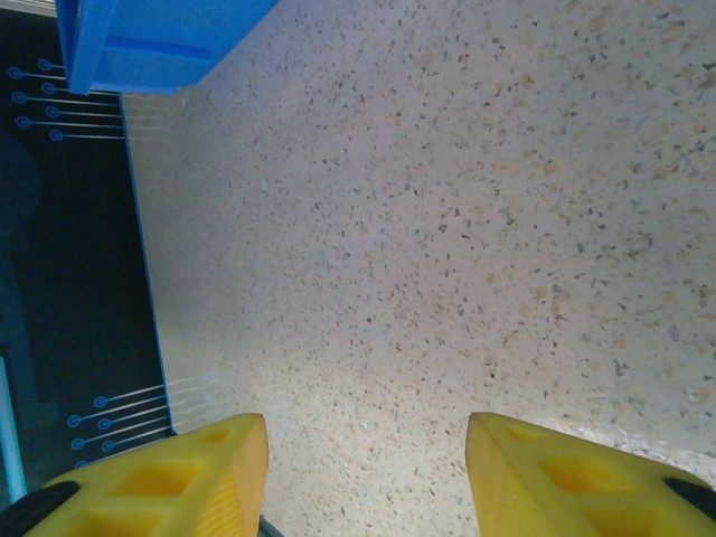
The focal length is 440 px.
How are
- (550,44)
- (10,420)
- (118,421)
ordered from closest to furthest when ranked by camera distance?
(550,44) < (10,420) < (118,421)

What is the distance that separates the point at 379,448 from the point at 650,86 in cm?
19.8

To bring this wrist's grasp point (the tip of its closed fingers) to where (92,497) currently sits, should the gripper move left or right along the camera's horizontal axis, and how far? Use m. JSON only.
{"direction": "left", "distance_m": 0.038}

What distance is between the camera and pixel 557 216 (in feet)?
0.454

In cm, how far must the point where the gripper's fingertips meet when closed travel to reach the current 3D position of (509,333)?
8.5

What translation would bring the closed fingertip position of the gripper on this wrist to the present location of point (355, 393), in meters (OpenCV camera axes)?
(-0.004, 0.033, 0.154)

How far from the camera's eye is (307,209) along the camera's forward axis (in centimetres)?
26.3

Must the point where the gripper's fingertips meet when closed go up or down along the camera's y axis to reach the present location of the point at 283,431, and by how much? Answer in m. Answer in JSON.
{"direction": "down", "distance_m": 0.087}

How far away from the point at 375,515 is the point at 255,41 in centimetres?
30.4

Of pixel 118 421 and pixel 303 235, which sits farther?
pixel 118 421

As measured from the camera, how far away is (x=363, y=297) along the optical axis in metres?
0.229

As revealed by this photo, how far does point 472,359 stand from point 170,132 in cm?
43.9

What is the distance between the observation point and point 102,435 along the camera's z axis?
0.700m

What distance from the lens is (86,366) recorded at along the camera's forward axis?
2.272 ft

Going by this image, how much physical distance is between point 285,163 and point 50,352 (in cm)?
61.0

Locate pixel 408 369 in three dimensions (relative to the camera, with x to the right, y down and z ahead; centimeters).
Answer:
(2.3, 4.6, 20.7)

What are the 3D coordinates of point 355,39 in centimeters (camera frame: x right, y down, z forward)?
(-0.2, -11.1, 20.7)

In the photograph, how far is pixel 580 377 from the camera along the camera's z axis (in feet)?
0.456

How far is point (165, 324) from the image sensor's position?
63.4 centimetres

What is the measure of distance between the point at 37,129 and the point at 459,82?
75.1cm

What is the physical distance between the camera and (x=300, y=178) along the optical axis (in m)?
0.265

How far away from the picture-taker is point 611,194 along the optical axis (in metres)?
0.125

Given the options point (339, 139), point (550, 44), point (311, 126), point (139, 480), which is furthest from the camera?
point (311, 126)

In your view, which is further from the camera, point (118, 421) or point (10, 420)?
point (118, 421)

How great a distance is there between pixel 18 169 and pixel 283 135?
1.981 ft

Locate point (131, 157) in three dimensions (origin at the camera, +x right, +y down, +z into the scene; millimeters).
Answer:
(-356, -181, 678)

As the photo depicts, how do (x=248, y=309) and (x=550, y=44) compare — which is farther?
(x=248, y=309)
